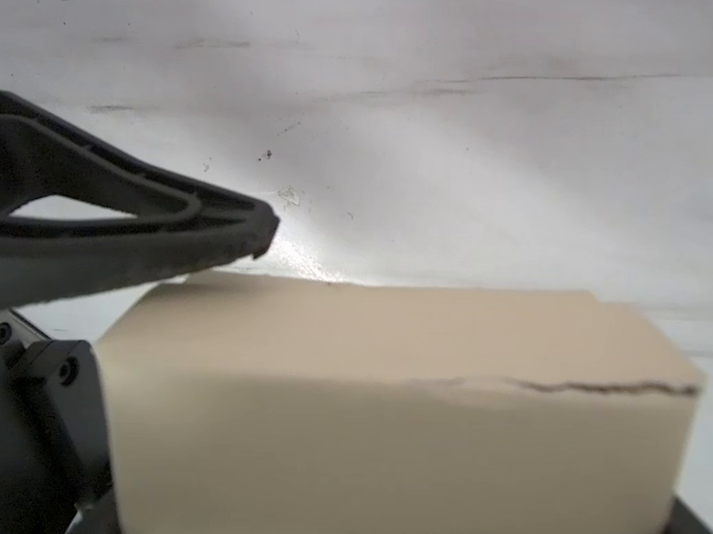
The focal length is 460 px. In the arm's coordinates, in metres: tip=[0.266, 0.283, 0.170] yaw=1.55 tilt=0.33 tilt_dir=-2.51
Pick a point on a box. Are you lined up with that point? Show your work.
Box: at (403, 454)
Where the gripper would land: (373, 488)
Gap right in the picture ≈ 0.009 m
Gap up in the picture ≈ 0.024 m
Picture right, in the arm's axes = (cos(yaw), sin(yaw)) = (cos(1.55), sin(1.55)) = (0.021, 1.000)
Picture up, in the arm's axes = (-sin(yaw), cos(yaw)) = (-1.000, 0.021)
Move = gap right · picture right + gap up · picture up = 0.009 · (0.021, 1.000) + 0.024 · (-1.000, 0.021) = (-0.024, 0.010) m
Goal = tip + move = (0.266, 0.283) + (-0.024, 0.010) = (0.242, 0.293) m
Distance to move = √((-0.024)² + 0.010²) = 0.026 m
Lined up (within 0.02 m)? 0.026 ≥ 0.02, so no
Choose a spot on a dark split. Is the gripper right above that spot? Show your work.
Dark split: at (602, 386)
Where the gripper would land: (373, 488)
Gap right in the picture ≈ 0.037 m
Gap up in the picture ≈ 0.035 m
Picture right, in the arm's axes = (cos(yaw), sin(yaw)) = (cos(1.55), sin(1.55)) = (0.021, 1.000)
Picture up, in the arm's axes = (-sin(yaw), cos(yaw)) = (-1.000, 0.021)
Move = gap right · picture right + gap up · picture up = 0.037 · (0.021, 1.000) + 0.035 · (-1.000, 0.021) = (-0.034, 0.038) m
Goal = tip + move = (0.266, 0.283) + (-0.034, 0.038) = (0.232, 0.321) m
Distance to move = √((-0.034)² + 0.038²) = 0.051 m
Lined up (within 0.02 m)? 0.051 ≥ 0.02, so no
